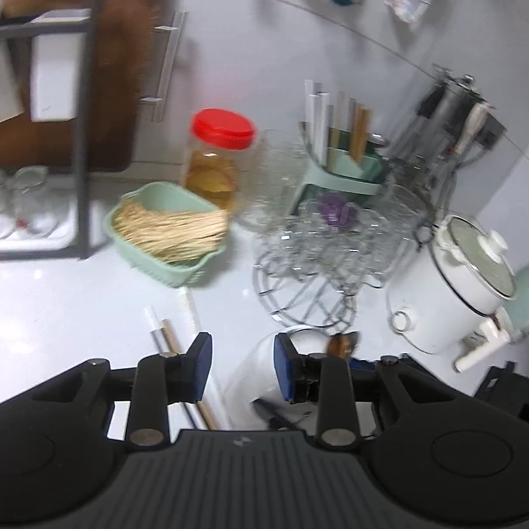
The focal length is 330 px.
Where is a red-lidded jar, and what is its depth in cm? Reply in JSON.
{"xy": [216, 165], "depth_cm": 43.1}
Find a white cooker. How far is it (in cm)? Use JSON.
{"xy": [458, 279], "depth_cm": 39.2}
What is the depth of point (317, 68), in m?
0.44
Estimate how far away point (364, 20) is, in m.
0.38
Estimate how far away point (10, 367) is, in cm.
27.3
